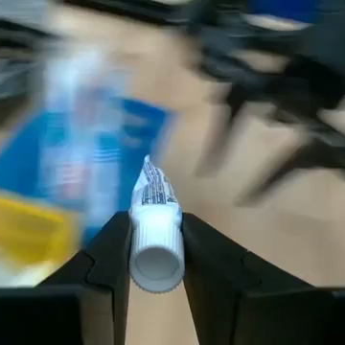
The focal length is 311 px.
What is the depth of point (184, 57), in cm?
49.3
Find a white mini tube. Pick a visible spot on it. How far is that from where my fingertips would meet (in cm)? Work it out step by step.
Where the fingertips would meet: at (156, 229), depth ~ 11.0 cm
White mini tube: at (153, 235), depth ~ 8.6 cm
Forward = object depth - fingertip depth = 8.6 - 11.0 = -2.4 cm
Right of the fingertips ~ -0.3 cm
Down from the fingertips ~ -0.2 cm
Total distance = sqrt(forward**2 + right**2 + down**2) = sqrt((-2.4)**2 + (-0.3)**2 + (-0.2)**2) = 2.4 cm
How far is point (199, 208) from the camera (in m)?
0.30
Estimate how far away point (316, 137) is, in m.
0.23
